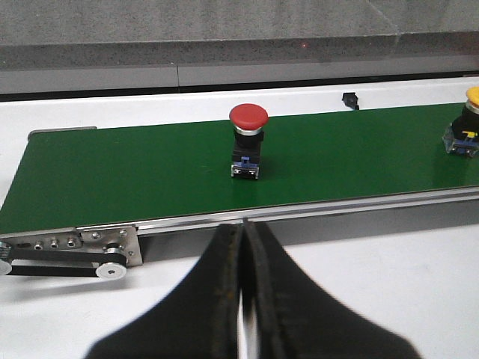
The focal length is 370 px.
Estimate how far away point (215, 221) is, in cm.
36.7
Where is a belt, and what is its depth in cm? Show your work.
Location: (135, 172)
Opposite edges: (12, 184), (440, 142)
Size in pixels = sqrt((440 - 12)^2 + (184 - 142)^2) = 430 px
Actual size: about 48.2 cm
Depth = focal length * actual size / size in pixels = 370 * 48.2 / 430 = 41.5 cm
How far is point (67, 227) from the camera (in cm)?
34.1
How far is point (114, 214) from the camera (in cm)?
35.5
